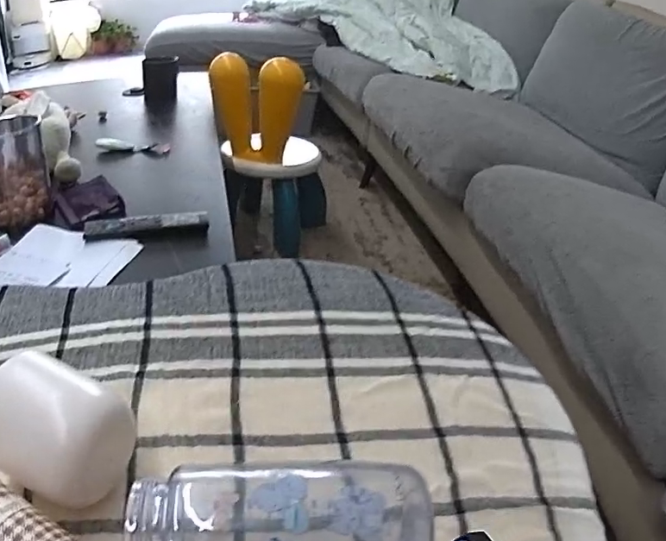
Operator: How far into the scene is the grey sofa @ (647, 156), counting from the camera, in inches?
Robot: 49.4 in.
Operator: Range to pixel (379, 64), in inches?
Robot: 67.9 in.
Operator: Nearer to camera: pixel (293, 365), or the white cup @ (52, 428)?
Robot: The white cup @ (52, 428).
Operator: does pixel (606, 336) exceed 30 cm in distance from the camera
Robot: Yep.
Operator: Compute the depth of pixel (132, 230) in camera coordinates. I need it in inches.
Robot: 24.2 in.
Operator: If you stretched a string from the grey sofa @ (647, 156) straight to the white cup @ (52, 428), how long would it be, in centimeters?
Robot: 150.2 cm.
